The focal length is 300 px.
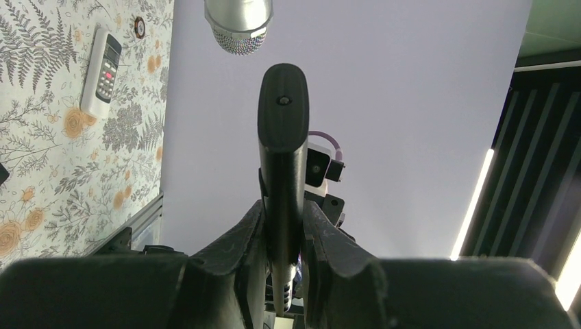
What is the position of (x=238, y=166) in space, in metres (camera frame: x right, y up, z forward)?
(-0.155, 0.004, 0.860)

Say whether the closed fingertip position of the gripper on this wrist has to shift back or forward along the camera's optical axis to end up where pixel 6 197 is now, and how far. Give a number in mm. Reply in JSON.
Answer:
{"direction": "forward", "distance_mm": 185}

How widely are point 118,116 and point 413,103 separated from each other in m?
0.735

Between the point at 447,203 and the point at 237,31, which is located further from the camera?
the point at 447,203

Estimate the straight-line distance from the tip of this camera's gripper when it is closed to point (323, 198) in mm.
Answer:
150

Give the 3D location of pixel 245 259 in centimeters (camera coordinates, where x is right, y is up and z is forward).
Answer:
(-1.2, -2.3, 7.3)

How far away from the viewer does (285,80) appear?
84 millimetres

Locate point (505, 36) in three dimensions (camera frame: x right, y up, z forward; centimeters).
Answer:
(58.8, 36.1, 80.2)

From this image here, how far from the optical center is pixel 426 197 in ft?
2.948

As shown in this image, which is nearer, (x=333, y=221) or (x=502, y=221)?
(x=333, y=221)

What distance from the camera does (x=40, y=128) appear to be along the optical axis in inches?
14.39

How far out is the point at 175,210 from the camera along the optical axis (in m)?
0.883

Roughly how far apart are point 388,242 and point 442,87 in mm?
491

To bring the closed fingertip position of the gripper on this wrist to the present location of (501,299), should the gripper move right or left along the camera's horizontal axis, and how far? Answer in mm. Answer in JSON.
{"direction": "right", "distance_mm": 24}

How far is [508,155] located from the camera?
6.693 ft

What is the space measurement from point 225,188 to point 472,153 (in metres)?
0.744

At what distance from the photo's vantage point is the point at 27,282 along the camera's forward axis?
1.25 inches

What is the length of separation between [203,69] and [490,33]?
791mm

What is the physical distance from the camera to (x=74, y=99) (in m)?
0.419

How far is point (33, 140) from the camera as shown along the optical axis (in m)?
0.359

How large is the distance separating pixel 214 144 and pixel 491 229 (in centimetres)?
218.8

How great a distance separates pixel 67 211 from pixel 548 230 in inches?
88.91

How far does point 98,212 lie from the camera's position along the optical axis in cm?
53.1

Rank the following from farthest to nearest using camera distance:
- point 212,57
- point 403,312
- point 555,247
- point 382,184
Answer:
point 555,247 > point 382,184 > point 212,57 > point 403,312

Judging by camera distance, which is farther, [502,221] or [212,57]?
[502,221]

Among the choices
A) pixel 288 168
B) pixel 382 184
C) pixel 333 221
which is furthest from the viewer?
pixel 382 184

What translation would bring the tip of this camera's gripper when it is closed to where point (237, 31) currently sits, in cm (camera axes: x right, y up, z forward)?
(-3.6, 11.3, 5.4)
